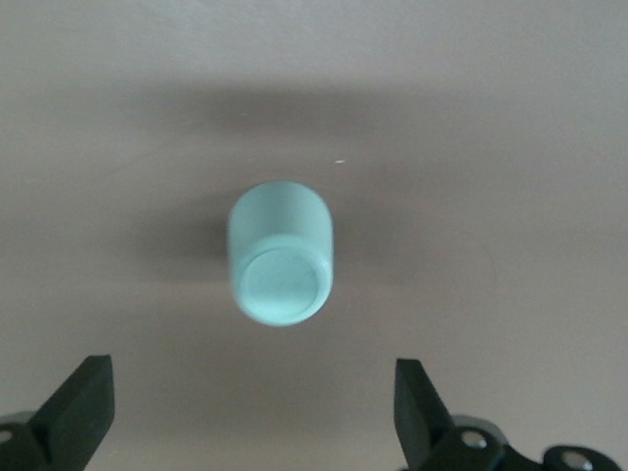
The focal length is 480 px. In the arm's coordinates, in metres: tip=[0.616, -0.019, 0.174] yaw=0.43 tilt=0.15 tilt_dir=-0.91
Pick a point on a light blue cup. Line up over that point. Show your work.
Light blue cup: at (281, 221)
Going straight down, the gripper lands at: (262, 262)
Gap right in the picture ~ 0.010 m
Gap up in the picture ~ 0.012 m
Picture right, in the arm's axes = (cos(yaw), sin(yaw)) = (cos(0.43), sin(0.43)) = (0.909, 0.417)
Picture up, in the arm's axes = (-sin(yaw), cos(yaw)) = (-0.417, 0.909)
Move = gap right * picture right + gap up * picture up = 0.010 * (0.909, 0.417) + 0.012 * (-0.417, 0.909) = (0.004, 0.015) m
New position = tip + move = (0.616, -0.019) + (0.004, 0.015) = (0.620, -0.004) m
Distance to move = sqrt(0.004**2 + 0.015**2) = 0.016 m
Already lined up (within 0.02 m)? 0.016 < 0.02, so yes
